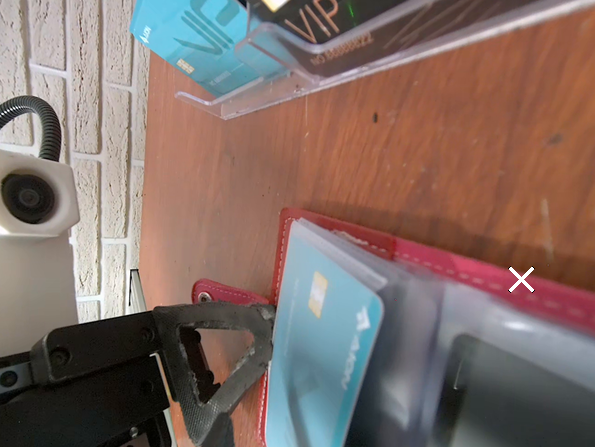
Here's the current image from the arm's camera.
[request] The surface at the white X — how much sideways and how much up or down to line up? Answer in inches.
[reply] right by 1.9 and up by 2.3
